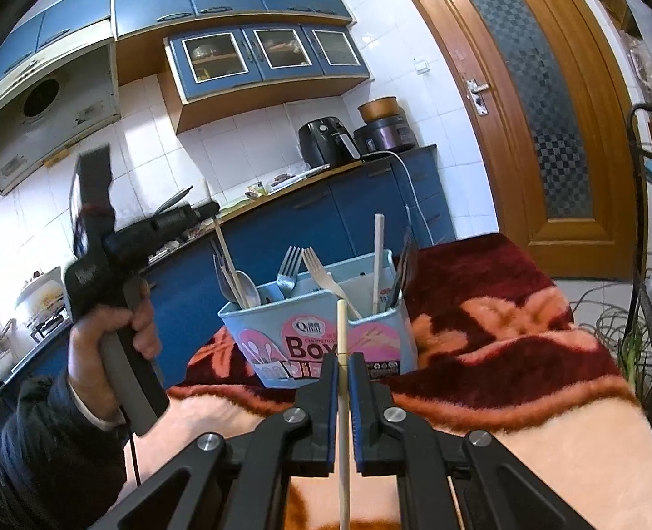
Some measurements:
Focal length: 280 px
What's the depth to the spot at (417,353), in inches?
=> 11.0 inches
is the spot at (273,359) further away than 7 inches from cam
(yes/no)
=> yes
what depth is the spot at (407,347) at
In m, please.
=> 0.244 metres
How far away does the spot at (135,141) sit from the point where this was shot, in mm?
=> 994 millimetres
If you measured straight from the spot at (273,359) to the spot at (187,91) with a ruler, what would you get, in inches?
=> 43.3 inches
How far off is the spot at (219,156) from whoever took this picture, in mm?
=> 1242 millimetres
